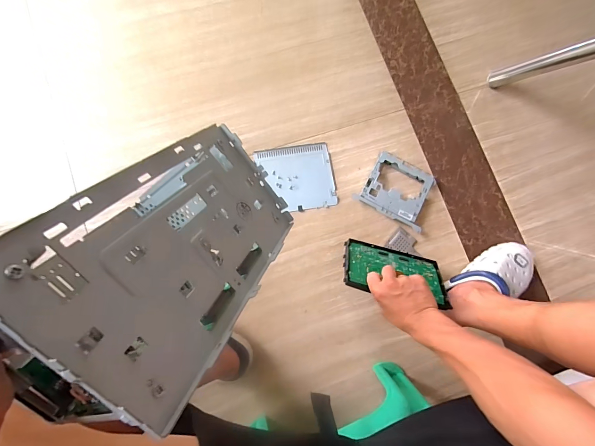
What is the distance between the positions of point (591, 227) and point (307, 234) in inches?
25.80

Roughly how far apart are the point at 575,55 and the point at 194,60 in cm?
78.5

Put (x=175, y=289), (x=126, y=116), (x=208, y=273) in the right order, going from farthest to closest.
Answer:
(x=126, y=116), (x=208, y=273), (x=175, y=289)

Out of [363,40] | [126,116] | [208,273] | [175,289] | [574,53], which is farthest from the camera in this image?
[363,40]

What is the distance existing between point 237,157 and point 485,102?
754 mm

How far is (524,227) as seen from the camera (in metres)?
0.731

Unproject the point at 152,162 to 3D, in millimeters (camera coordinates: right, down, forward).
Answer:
(-92, -39, 199)

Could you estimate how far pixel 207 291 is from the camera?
19.4 cm

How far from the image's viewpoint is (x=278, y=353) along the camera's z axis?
654mm

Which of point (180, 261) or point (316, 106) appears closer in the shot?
point (180, 261)

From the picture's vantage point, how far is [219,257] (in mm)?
212

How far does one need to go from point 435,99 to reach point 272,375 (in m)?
0.736

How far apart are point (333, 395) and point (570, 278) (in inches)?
23.02

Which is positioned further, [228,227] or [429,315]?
[429,315]

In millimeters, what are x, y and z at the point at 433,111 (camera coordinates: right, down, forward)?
(330, -271, 759)

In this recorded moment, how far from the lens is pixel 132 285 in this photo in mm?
160

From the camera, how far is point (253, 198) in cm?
26.8

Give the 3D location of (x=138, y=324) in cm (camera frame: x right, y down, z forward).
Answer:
(-7.9, 5.1, 15.5)

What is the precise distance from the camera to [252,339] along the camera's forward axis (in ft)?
2.105

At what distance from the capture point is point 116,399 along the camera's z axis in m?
0.136

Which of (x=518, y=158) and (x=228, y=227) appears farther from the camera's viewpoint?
(x=518, y=158)

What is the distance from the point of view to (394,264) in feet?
2.071

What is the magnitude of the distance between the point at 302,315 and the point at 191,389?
0.539m
